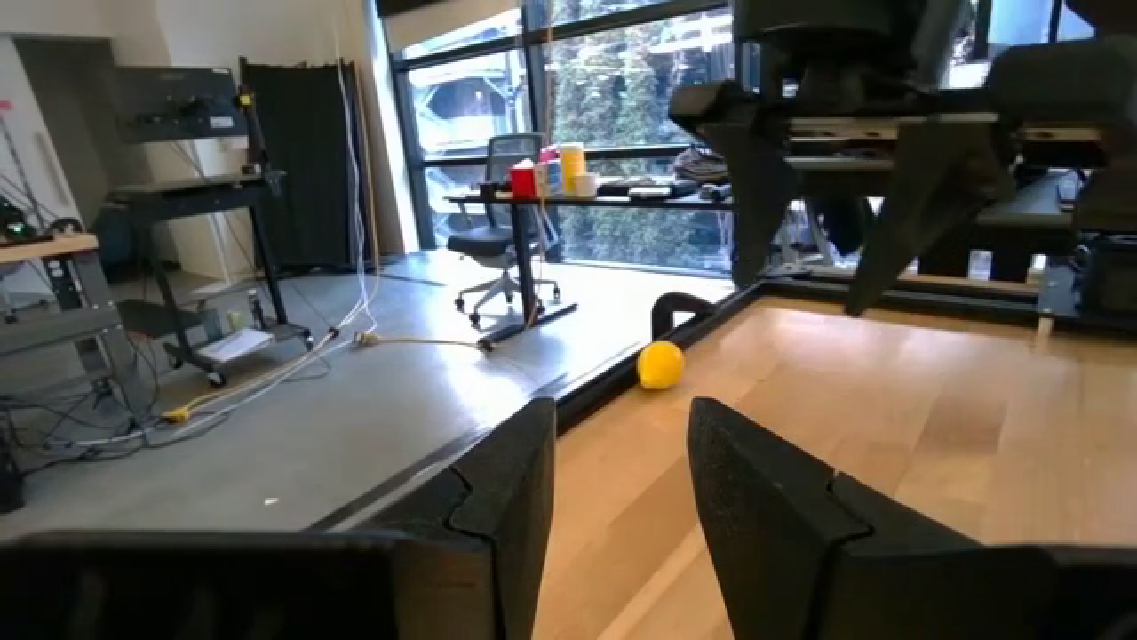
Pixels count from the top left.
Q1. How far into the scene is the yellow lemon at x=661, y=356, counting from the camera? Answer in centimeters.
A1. about 52.4cm

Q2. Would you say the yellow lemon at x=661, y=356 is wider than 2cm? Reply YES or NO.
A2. YES

